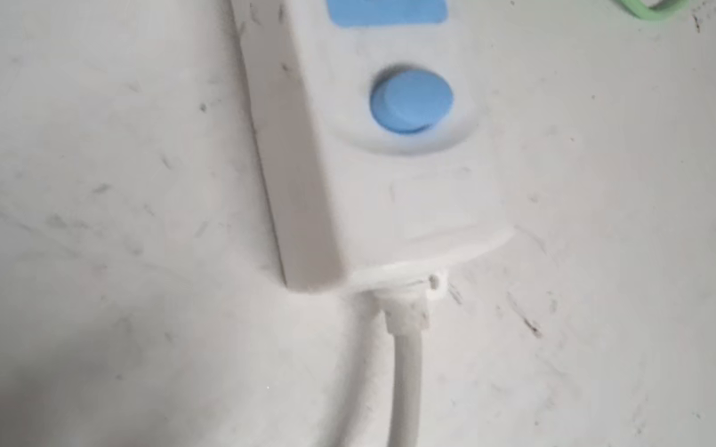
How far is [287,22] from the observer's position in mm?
126

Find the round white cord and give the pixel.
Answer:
[406, 409]

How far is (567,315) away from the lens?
0.20m

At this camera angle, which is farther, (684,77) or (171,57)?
(684,77)

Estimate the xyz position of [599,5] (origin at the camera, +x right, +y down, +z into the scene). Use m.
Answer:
(0.083, -0.072, 0.229)

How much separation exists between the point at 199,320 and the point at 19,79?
62mm

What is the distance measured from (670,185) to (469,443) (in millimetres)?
126

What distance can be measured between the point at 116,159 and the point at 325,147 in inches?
1.82

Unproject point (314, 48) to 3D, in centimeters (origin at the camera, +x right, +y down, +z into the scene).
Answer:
(-1.0, -3.4, 12.7)

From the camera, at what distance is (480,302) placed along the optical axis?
0.589 feet

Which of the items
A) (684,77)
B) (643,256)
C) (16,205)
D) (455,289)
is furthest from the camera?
(684,77)

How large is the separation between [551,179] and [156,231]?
130 millimetres

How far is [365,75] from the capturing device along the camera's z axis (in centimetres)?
13.2

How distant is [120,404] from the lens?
0.394 feet

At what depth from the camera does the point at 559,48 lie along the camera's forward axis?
0.21 m

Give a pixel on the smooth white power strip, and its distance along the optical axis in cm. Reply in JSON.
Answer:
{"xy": [382, 31], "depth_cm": 13.6}

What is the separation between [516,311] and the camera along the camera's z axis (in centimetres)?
18.7

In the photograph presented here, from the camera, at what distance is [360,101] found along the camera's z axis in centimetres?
13.0
